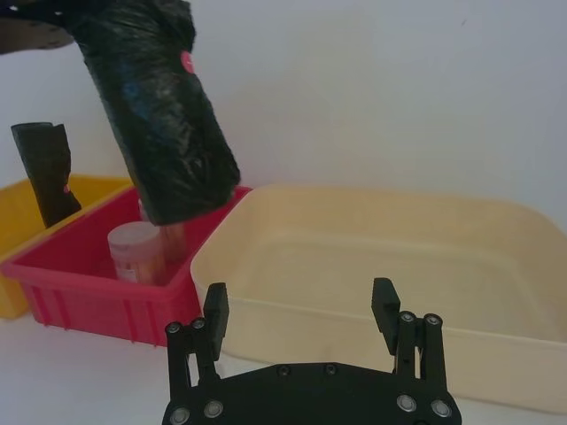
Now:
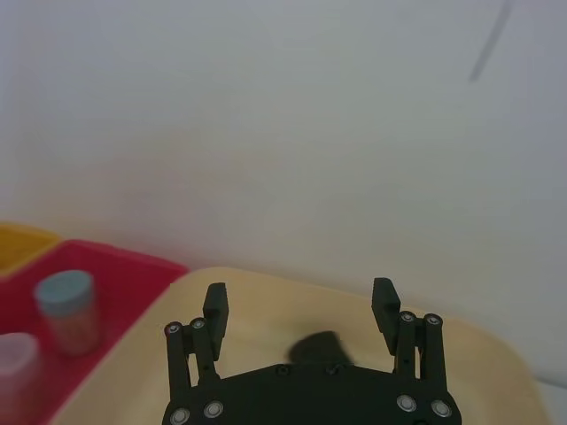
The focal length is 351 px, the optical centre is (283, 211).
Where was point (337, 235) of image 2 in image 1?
[373, 150]
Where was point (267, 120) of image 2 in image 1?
[309, 55]
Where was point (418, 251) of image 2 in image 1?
[441, 153]
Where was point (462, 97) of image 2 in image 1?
[465, 14]
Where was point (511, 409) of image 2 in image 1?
[534, 250]
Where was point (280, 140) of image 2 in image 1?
[320, 71]
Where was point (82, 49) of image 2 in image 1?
hidden
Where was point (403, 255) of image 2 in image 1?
[429, 159]
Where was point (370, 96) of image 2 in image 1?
[392, 23]
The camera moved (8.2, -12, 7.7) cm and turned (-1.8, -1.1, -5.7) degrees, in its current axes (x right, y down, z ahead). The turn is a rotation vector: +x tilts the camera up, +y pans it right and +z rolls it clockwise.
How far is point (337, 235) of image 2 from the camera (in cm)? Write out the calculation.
Same point in image 1: (373, 150)
Lens distortion: small
With the camera's turn undone = (373, 150) rotated by (1.8, 1.1, 5.7) degrees = (387, 148)
Parallax in y = 148 - 235 = -87 px
Pixels from centre = 148 - 211 = -63 px
Depth = (focal length · move down - pixels from centre · move ahead) / parallax = (351 · (-12) - (-63) · 7.7) / (-87) = (-4212 - (-485.1)) / (-87) = -3726.9 / (-87) = 42.8 cm
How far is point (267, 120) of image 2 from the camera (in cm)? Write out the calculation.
Same point in image 1: (309, 55)
Lens distortion: small
With the camera's turn undone = (309, 55) rotated by (1.8, 1.1, 5.7) degrees = (332, 45)
Parallax in y = 45 - 120 = -75 px
Pixels from centre = 45 - 211 = -166 px
Depth = (focal length · move down - pixels from centre · move ahead) / parallax = (351 · (-12) - (-166) · 7.7) / (-75) = (-4212 - (-1278.2)) / (-75) = -2933.8 / (-75) = 39.1 cm
